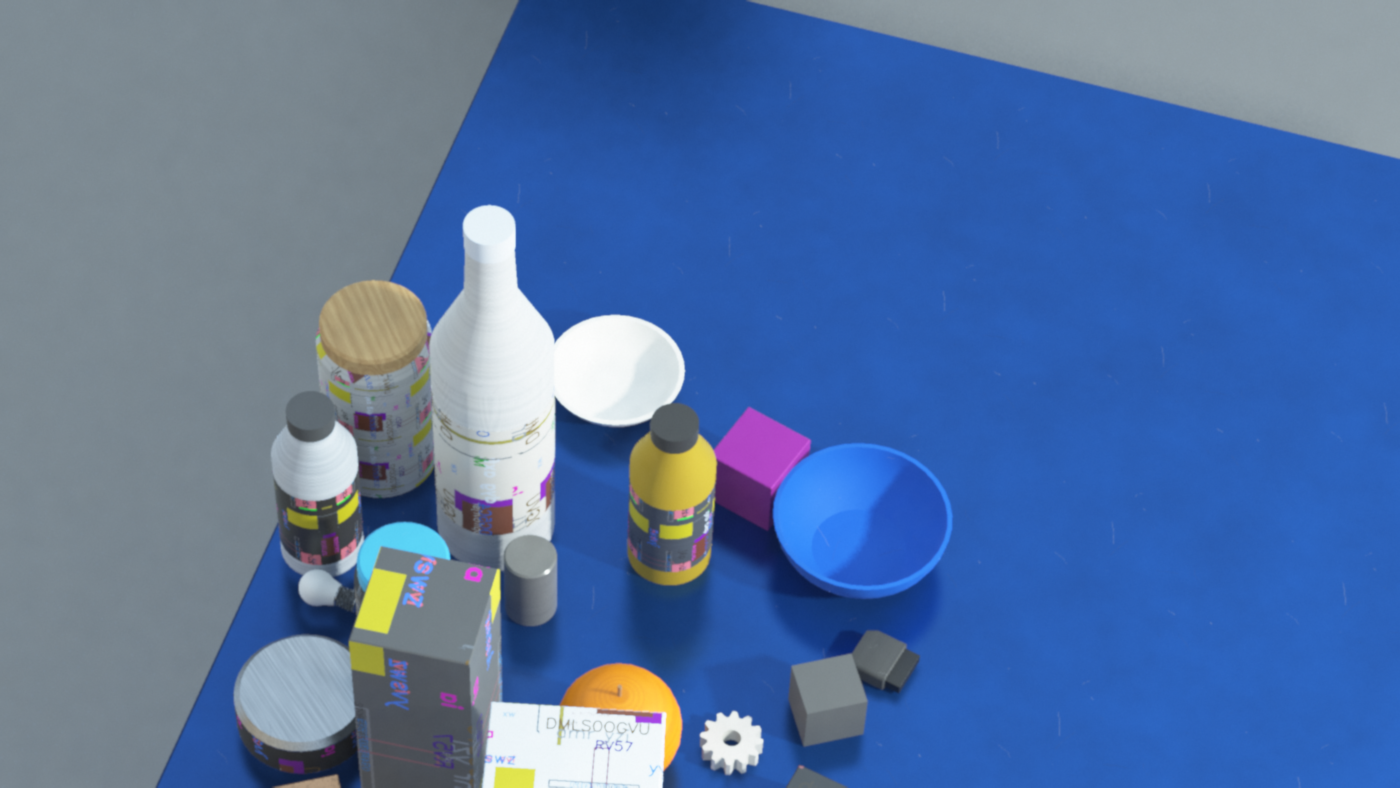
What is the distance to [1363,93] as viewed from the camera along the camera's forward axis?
3.359 metres

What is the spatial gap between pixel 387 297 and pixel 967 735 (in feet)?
1.496

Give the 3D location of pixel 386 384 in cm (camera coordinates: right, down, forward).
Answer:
(-19.6, -0.6, 219.8)

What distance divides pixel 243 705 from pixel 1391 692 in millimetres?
723

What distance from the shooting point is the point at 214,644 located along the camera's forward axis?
9.646ft

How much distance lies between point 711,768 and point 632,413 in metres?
0.276

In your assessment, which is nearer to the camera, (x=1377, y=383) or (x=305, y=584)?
(x=305, y=584)

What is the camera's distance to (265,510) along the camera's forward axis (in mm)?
3024

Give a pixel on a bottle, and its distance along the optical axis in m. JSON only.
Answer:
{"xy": [671, 498], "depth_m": 2.190}

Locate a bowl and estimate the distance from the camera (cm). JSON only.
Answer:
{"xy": [616, 370], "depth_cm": 236.5}

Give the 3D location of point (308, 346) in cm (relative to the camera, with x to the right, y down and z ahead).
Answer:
(-34.8, -4.2, 313.3)

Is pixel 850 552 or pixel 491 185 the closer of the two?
pixel 850 552

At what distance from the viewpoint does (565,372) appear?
2.354m

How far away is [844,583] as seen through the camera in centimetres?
222.1

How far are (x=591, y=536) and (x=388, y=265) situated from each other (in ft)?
3.127

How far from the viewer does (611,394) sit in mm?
2352

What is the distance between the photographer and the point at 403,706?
203.8cm

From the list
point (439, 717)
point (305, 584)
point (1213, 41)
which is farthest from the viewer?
point (1213, 41)

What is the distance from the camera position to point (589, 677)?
2.146m
